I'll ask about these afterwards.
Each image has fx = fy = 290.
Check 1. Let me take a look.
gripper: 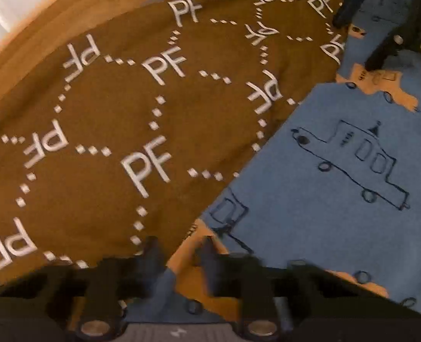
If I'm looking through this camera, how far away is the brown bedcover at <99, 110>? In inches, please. 8.2 in.
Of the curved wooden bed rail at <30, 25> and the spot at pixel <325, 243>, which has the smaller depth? The spot at pixel <325, 243>.
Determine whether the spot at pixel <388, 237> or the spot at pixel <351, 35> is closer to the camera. The spot at pixel <388, 237>.
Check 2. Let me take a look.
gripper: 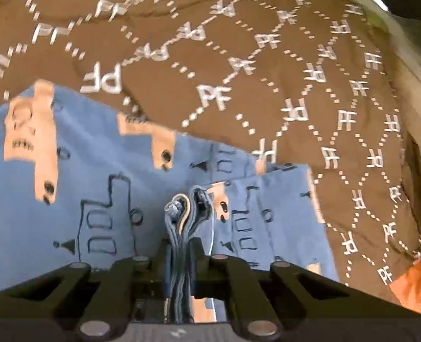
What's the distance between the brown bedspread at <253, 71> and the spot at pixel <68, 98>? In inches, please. 7.7 in.
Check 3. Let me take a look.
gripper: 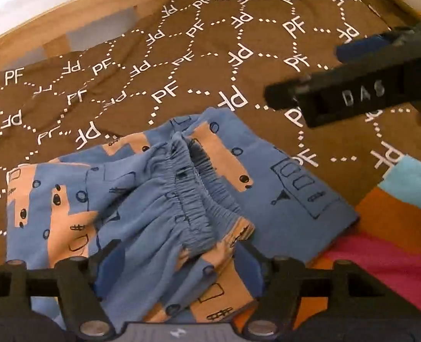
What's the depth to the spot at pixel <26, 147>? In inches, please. 12.1 in.
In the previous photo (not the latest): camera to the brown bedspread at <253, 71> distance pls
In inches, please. 11.7 in.
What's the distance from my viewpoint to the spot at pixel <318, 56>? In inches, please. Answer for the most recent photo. 12.7 in.
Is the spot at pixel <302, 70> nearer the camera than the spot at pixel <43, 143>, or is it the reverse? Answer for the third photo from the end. The spot at pixel <43, 143>.
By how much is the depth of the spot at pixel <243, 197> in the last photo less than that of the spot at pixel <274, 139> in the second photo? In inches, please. 2.4 in.
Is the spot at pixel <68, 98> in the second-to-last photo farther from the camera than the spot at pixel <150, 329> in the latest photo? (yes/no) Yes.
